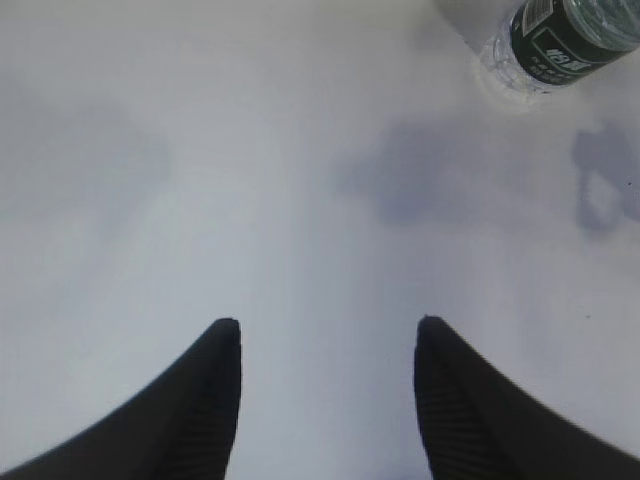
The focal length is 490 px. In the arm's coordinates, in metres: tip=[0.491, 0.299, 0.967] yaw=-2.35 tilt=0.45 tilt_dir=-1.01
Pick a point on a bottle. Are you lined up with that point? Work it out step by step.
Bottle: at (550, 44)
Where the gripper would land: (291, 295)
Error right in the image ≈ 0.135 m
Error up in the image ≈ 0.141 m
Image right, in the arm's axes = (cos(yaw), sin(yaw)) = (cos(-2.35), sin(-2.35)) = (-0.703, -0.711)
Image up, in the arm's axes = (-sin(yaw), cos(yaw)) = (0.711, -0.703)
Move = error right × image right + error up × image up = 0.135 × (-0.703, -0.711) + 0.141 × (0.711, -0.703) = (0.005, -0.195) m
Target = tip + move = (0.491, 0.299) + (0.005, -0.195) = (0.496, 0.104) m
Distance to move = √(0.005² + (-0.195)²) = 0.195 m
Lined up (within 0.02 m)? 0.195 ≥ 0.02, so no
